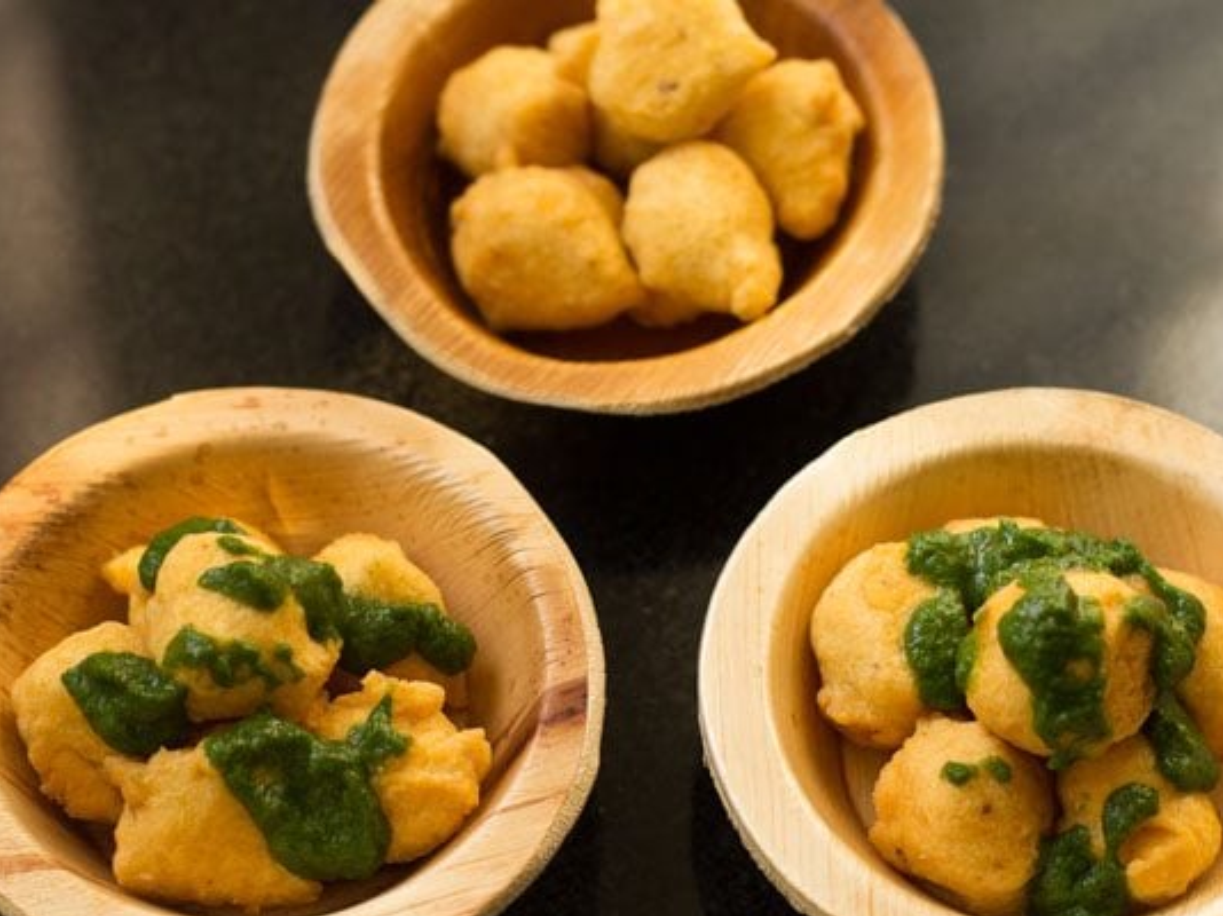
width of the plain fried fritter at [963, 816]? About 3.8 centimetres
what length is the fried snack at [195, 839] About 4.3 centimetres
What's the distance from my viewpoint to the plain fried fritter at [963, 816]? About 50.6 centimetres
